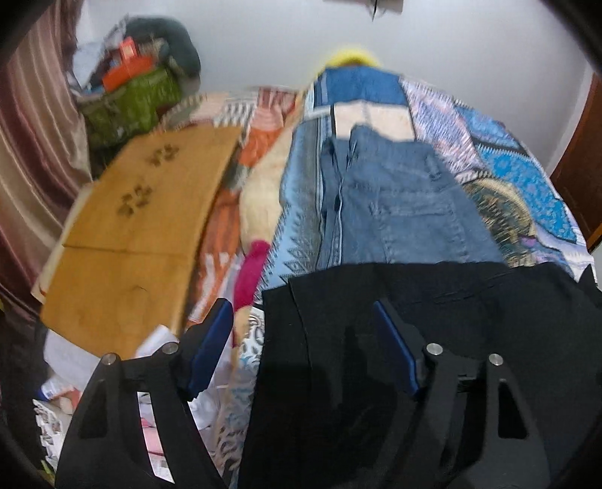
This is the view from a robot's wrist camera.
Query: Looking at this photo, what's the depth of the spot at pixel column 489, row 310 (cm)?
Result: 13.7 cm
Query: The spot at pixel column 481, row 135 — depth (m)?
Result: 0.401 m
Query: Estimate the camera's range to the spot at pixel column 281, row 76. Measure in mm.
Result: 1048 mm
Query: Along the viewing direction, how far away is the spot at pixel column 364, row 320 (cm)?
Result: 16.6 cm
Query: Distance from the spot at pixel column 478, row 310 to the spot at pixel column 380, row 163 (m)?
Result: 0.237 m
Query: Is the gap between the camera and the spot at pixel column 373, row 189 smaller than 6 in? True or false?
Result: False
